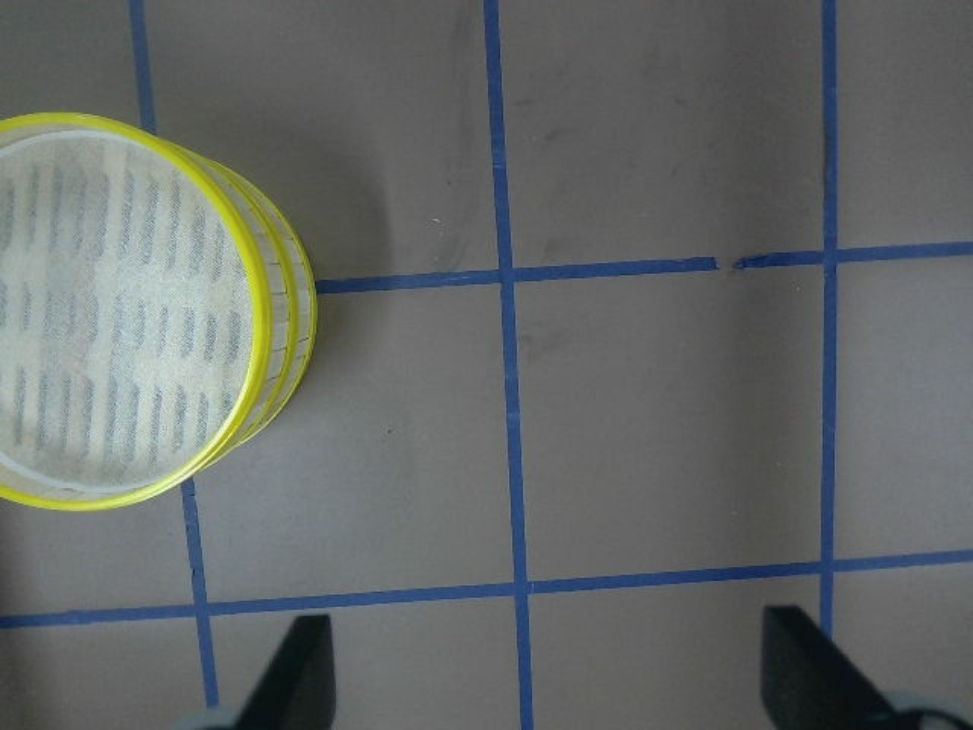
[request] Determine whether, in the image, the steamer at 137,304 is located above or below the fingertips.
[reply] Above.
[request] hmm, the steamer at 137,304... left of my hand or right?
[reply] Left.
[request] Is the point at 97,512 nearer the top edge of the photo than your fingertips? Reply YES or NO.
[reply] YES.
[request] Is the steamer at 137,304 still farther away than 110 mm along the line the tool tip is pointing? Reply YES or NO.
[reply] YES.
